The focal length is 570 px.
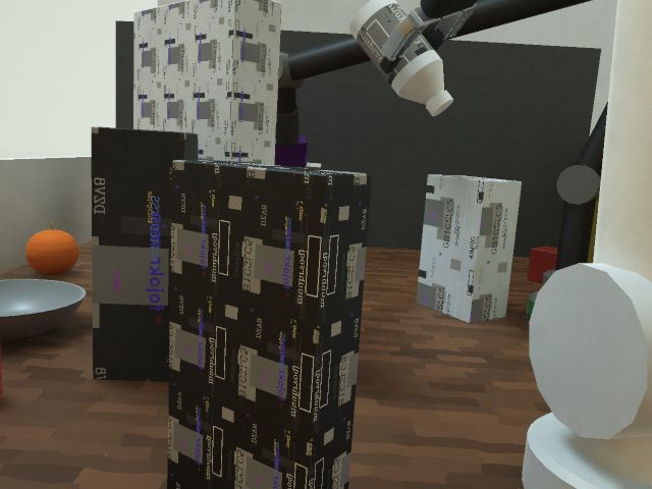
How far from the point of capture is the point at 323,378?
25.2 centimetres

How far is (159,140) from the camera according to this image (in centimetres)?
42.9

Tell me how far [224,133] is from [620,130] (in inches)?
13.31

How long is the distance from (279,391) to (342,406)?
1.31 inches

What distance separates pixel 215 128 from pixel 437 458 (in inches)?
13.57

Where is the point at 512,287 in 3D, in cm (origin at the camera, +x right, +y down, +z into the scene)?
(28.8, 6.7, 87.6)

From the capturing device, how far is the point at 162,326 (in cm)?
45.4

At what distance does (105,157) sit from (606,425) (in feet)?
1.222

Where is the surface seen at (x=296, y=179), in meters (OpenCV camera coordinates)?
(-0.012, -0.027, 0.239)

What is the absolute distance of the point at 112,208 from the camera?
1.427ft

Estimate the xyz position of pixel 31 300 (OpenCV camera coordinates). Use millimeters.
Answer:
(-315, 59, 607)

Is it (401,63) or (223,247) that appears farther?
(401,63)

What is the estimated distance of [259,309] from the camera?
25.9 centimetres

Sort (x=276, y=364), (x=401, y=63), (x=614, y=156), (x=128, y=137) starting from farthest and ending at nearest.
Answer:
(x=401, y=63) → (x=128, y=137) → (x=614, y=156) → (x=276, y=364)

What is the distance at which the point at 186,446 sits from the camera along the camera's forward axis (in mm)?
298

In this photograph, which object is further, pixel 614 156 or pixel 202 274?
pixel 614 156

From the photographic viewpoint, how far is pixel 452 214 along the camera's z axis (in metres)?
0.689

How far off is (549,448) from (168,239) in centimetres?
30.1

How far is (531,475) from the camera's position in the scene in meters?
0.327

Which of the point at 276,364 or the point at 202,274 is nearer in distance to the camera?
the point at 276,364

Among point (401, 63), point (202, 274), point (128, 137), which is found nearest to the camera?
point (202, 274)

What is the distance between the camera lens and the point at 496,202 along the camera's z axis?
66.3cm

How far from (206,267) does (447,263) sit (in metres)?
0.472
